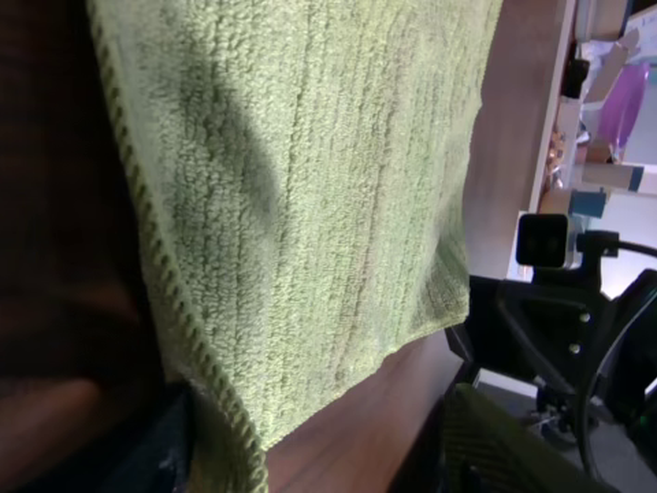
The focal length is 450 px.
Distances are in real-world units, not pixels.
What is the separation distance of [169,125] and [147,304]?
0.124 ft

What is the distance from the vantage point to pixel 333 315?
0.170m

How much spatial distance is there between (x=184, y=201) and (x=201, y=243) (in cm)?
1.1

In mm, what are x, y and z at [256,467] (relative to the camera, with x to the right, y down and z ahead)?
(-15, 45, 90)

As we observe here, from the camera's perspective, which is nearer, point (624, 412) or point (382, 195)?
point (382, 195)

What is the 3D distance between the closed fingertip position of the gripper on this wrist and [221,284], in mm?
36

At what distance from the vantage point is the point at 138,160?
0.259ft

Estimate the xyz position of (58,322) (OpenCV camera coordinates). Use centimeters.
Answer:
(-4.8, 1.3, 7.6)

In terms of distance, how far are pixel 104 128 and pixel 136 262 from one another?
0.089 ft

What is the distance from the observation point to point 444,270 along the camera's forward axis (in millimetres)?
296

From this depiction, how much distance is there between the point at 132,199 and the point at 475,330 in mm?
302

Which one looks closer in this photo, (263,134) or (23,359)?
(23,359)

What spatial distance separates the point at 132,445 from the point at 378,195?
140mm

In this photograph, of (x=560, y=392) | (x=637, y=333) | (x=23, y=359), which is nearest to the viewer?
(x=23, y=359)

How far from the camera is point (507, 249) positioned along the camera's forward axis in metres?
0.778

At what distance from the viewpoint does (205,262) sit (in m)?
0.103

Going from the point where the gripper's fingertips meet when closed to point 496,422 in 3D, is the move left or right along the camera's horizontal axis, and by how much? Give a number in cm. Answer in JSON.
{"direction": "right", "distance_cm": 3.2}

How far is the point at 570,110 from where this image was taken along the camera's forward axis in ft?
3.670

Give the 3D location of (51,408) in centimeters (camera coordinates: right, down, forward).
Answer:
(-5.0, 2.9, 7.8)

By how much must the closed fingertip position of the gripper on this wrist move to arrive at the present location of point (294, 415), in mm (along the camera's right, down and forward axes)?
(-8, 26, 62)

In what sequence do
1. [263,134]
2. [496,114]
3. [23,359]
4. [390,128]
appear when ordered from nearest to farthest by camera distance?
1. [23,359]
2. [263,134]
3. [390,128]
4. [496,114]

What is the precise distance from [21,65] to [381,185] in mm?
140

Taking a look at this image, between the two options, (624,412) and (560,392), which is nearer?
(560,392)

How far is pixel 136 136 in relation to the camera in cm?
7.8

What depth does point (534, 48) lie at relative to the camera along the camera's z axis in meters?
0.587

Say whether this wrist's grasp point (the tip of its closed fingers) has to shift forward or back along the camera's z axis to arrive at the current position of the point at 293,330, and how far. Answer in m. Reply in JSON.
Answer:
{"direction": "forward", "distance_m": 0.052}

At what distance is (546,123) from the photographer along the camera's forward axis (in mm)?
1056
